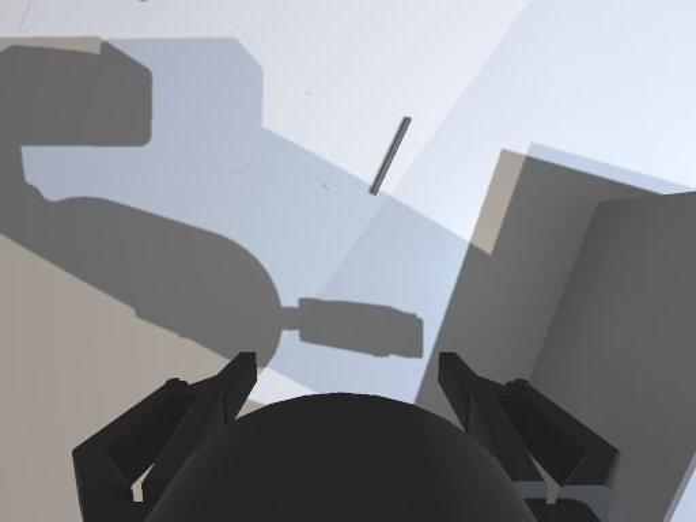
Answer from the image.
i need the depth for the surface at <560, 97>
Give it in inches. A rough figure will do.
Depth: 6 inches.
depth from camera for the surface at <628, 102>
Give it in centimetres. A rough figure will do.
14 centimetres.
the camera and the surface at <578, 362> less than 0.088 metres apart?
no
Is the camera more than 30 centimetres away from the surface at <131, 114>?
no
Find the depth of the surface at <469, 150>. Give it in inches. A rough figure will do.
Approximately 6 inches.
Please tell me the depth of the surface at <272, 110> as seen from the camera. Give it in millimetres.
Looks like 153 millimetres.
